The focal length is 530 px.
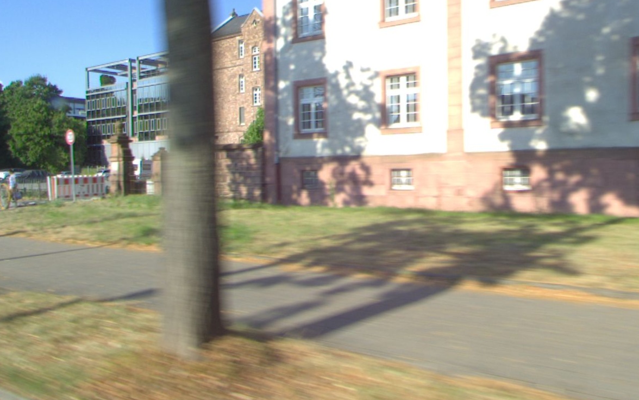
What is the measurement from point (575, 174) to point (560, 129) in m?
1.23

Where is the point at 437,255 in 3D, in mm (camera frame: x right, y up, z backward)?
(1703, -768, -7560)

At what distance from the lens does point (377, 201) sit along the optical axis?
685 inches

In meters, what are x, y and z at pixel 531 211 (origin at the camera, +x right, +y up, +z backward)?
(5.83, -0.33, -14.11)

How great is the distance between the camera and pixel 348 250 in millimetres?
8203

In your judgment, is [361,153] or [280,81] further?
[280,81]

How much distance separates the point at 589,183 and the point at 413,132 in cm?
547

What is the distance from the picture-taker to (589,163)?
13.1 meters

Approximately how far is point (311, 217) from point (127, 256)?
16.0ft

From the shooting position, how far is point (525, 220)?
11.2m

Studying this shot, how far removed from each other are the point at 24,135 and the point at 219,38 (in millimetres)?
85571

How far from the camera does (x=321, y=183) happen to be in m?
18.9

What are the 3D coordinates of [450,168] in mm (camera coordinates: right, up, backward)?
(3934, 908, -15692)

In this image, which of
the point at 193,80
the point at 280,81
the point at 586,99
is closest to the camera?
the point at 193,80

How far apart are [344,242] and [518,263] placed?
10.3ft

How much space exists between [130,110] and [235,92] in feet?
74.9

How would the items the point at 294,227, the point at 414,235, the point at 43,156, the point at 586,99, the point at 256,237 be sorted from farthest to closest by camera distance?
1. the point at 43,156
2. the point at 586,99
3. the point at 294,227
4. the point at 256,237
5. the point at 414,235

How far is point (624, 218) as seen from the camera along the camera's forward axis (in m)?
11.4

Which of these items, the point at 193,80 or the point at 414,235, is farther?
the point at 414,235

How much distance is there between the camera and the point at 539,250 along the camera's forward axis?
301 inches

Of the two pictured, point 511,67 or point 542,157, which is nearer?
point 542,157

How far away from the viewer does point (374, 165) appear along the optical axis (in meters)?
17.4

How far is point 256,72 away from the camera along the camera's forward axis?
63.6 metres
